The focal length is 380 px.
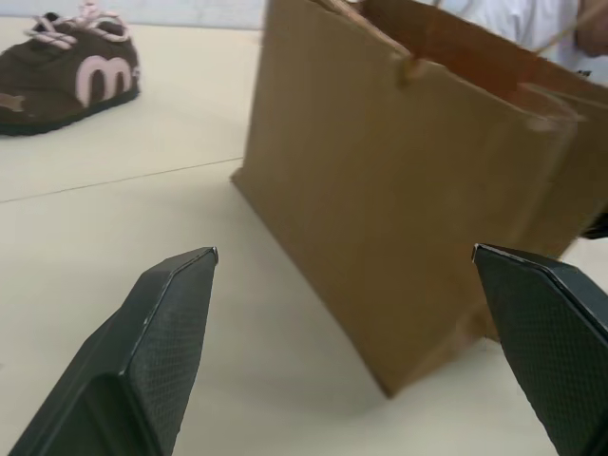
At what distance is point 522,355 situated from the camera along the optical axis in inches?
3.10

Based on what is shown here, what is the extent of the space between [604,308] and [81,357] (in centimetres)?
8.7

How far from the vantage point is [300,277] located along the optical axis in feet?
0.86

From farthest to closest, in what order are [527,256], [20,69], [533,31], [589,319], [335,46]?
[533,31]
[20,69]
[335,46]
[527,256]
[589,319]

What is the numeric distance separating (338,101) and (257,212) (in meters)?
0.13

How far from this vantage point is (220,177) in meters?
0.33

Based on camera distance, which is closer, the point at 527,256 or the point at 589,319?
the point at 589,319

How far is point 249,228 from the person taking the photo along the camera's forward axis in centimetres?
29.0

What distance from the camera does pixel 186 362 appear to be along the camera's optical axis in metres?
0.07

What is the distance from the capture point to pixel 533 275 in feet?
0.25

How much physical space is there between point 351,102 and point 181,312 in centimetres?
15.0

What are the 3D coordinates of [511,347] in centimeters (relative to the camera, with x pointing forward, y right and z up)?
(8.3, 4.7, -2.7)

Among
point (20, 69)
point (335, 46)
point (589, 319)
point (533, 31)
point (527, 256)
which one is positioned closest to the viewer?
point (589, 319)

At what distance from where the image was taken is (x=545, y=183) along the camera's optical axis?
13.0 centimetres

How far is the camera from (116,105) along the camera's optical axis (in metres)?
0.38

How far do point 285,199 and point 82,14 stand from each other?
0.25 m

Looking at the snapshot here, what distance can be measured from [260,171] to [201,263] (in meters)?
0.20

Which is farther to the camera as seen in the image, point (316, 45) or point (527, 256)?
point (316, 45)

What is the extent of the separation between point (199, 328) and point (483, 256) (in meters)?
0.07

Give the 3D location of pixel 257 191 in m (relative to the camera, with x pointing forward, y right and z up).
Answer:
(0.293, -0.036, 0.028)

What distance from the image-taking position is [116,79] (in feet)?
1.16

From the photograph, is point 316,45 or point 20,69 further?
point 20,69

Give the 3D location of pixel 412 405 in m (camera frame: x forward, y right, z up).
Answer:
(0.201, 0.059, -0.097)
